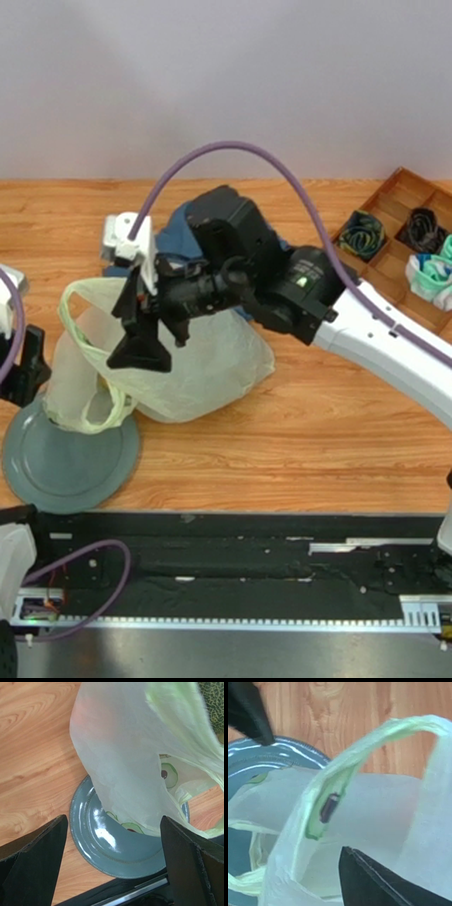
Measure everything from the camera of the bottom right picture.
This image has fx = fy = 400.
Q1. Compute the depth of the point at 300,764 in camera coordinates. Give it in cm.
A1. 51cm

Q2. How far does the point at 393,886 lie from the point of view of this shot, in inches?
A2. 4in

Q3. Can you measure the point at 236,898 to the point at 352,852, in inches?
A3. 13in

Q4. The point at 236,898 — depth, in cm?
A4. 43cm

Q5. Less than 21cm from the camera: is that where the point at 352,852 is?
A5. yes

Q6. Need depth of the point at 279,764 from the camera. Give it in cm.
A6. 51cm

